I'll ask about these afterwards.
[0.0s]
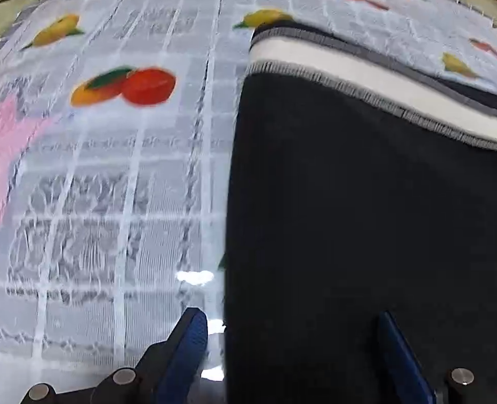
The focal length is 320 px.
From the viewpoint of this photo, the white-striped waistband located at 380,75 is 20 cm away.
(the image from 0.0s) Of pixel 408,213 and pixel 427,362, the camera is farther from pixel 408,213.
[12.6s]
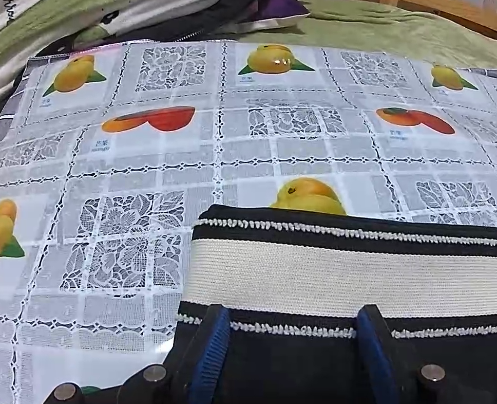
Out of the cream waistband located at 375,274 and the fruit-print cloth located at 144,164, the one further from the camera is the fruit-print cloth.
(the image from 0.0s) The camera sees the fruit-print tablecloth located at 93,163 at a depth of 17 cm.
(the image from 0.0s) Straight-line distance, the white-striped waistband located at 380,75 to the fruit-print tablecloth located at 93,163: 20 cm.
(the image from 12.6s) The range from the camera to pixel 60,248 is 18 cm.
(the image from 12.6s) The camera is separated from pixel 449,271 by 12 cm.
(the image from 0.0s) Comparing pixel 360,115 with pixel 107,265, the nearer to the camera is pixel 107,265.
